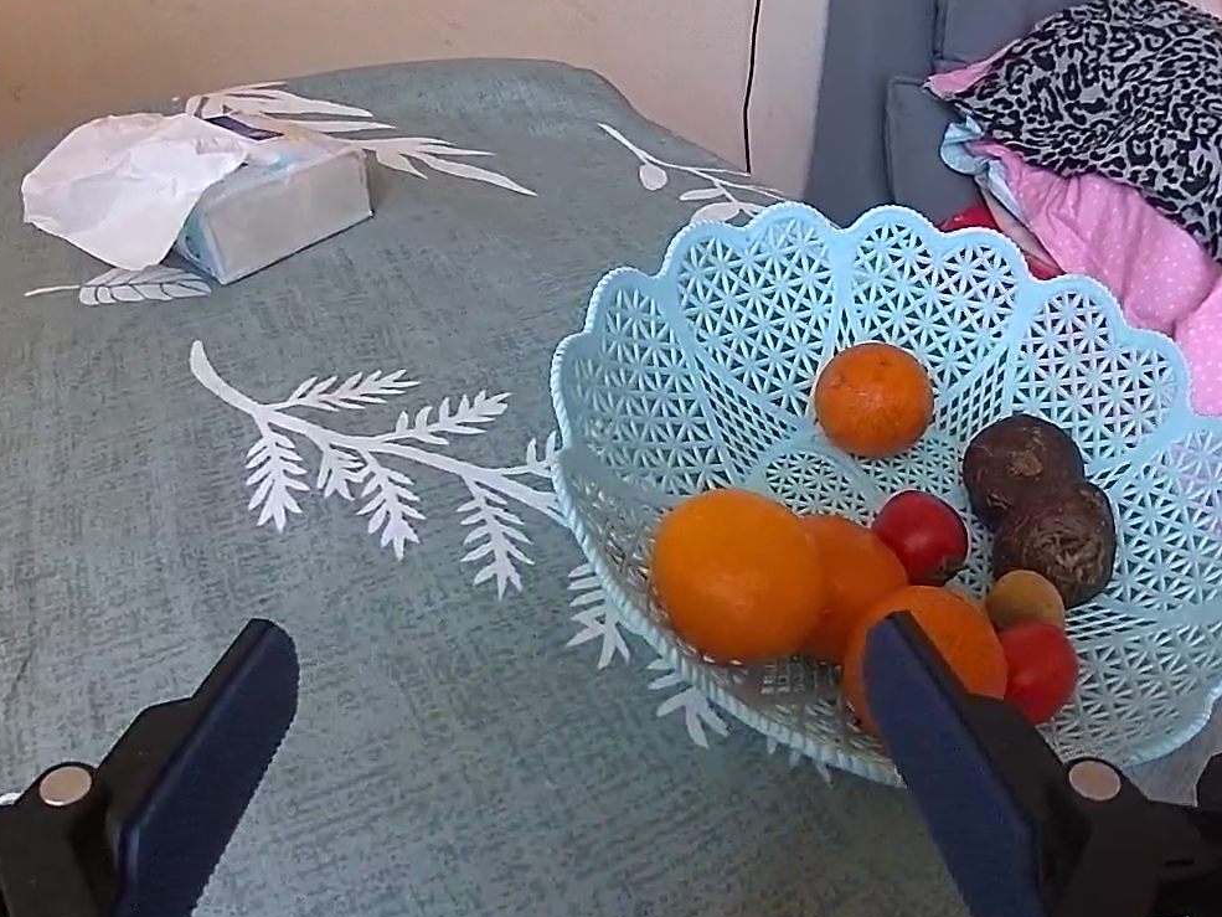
> I need the width of the orange at (735,570). Tell me briefly.
Roughly 37 mm.
> Compute the depth of the tissue box at (293,195) in camera coordinates. Tell me briefly.
Somewhere near 325 mm.
